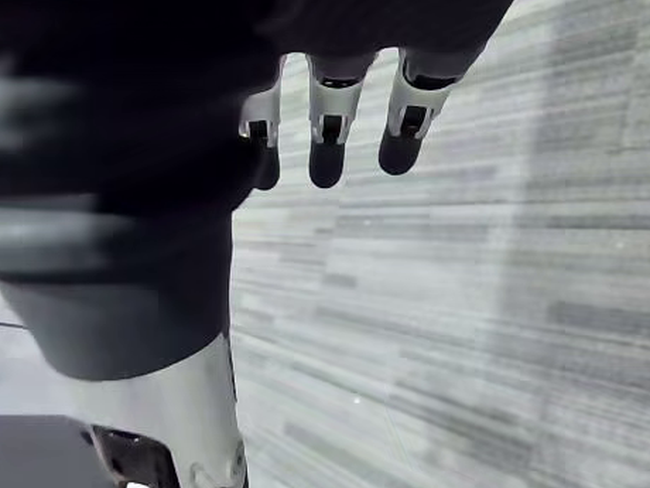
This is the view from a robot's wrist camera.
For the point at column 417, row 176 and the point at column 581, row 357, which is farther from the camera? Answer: point at column 417, row 176
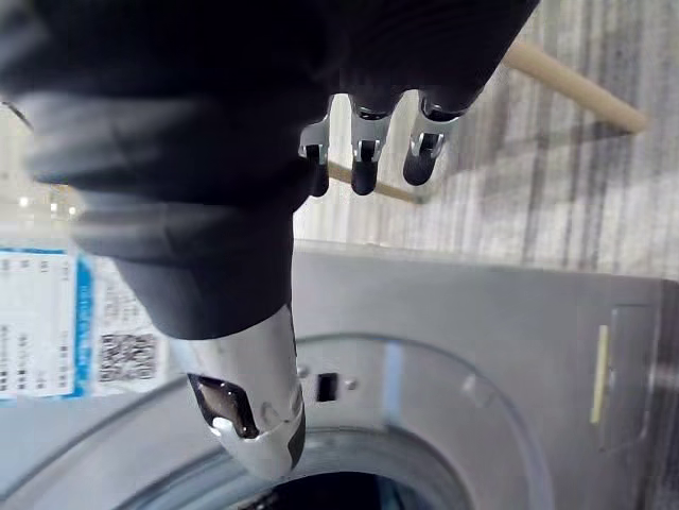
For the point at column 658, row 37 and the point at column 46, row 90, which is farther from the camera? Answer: point at column 658, row 37
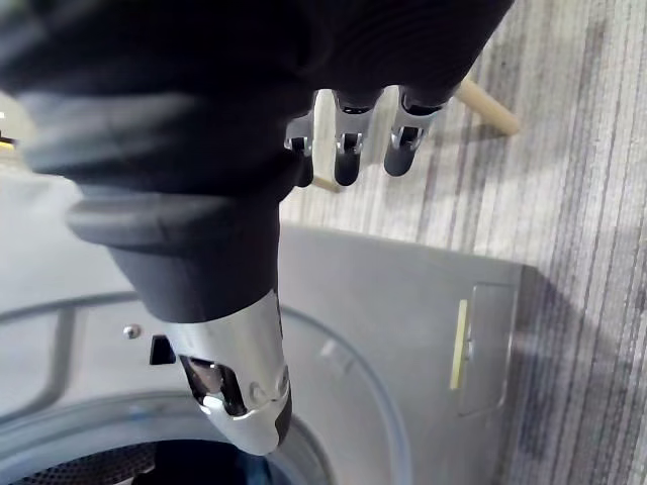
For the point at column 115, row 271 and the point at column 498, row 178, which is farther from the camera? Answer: point at column 498, row 178
